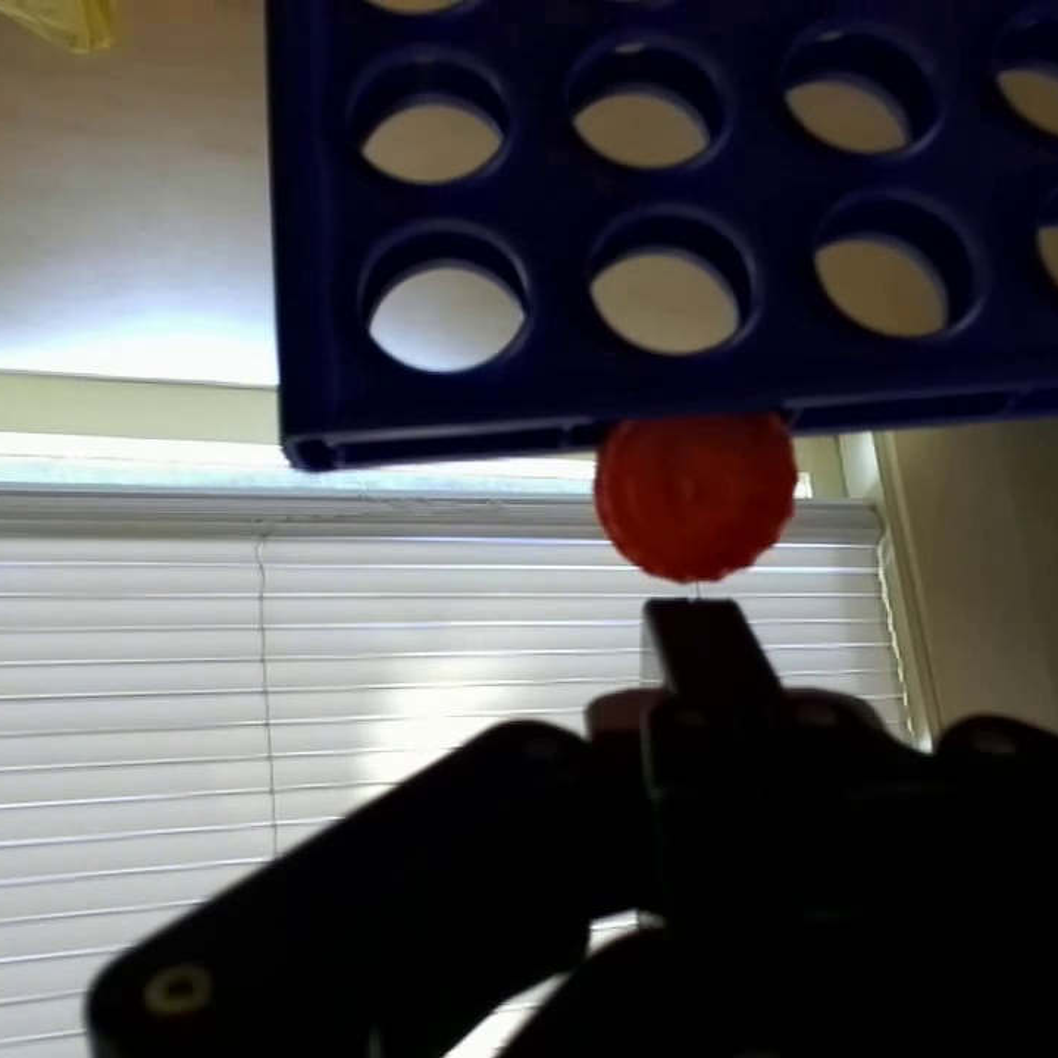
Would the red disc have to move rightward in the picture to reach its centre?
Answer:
no
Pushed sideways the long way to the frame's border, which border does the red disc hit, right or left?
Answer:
left
